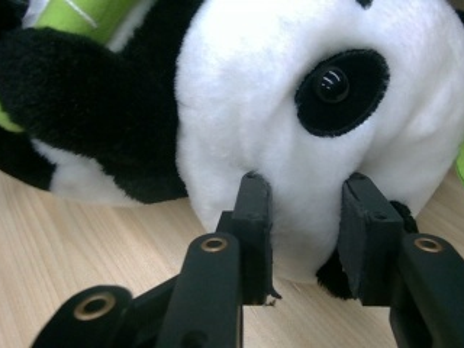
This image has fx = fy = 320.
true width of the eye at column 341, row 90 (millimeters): 35
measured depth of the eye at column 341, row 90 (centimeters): 10
